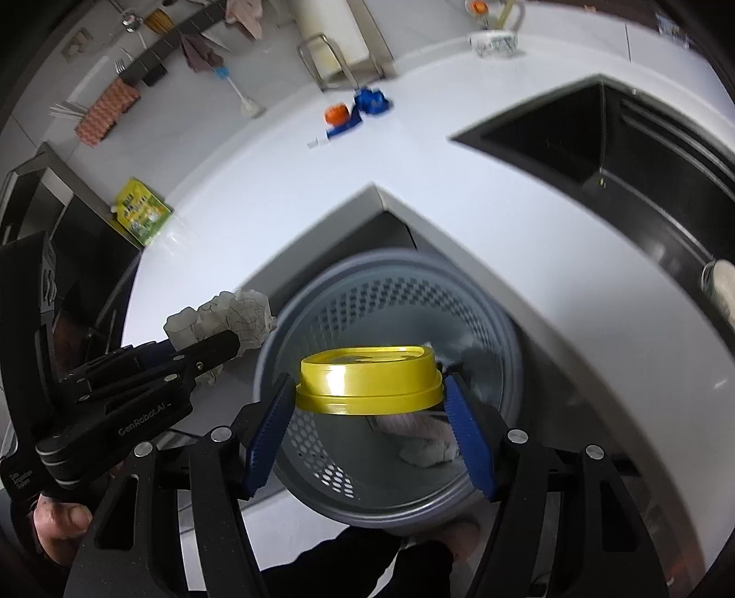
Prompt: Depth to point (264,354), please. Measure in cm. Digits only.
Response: 29.9

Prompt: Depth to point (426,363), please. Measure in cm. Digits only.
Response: 11.0

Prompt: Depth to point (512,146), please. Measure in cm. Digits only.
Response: 21.1

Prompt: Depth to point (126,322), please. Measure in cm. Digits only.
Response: 40.8

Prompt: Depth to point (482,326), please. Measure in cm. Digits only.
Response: 25.9

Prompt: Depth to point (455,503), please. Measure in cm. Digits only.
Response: 16.9

